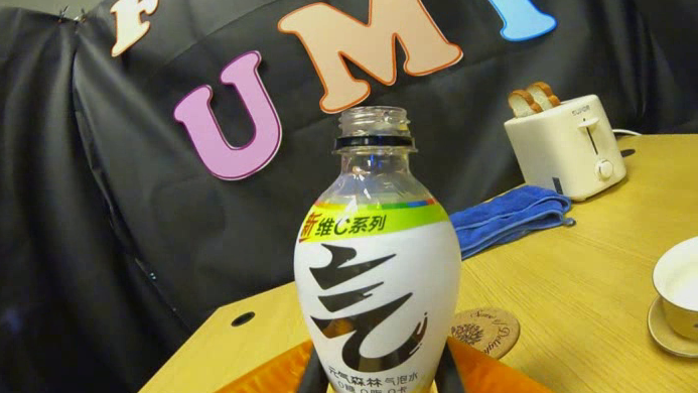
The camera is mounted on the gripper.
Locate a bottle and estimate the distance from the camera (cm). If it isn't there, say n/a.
<377, 287>, 8.8 cm

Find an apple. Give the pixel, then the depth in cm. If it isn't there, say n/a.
n/a

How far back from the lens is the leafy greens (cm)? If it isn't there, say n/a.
n/a

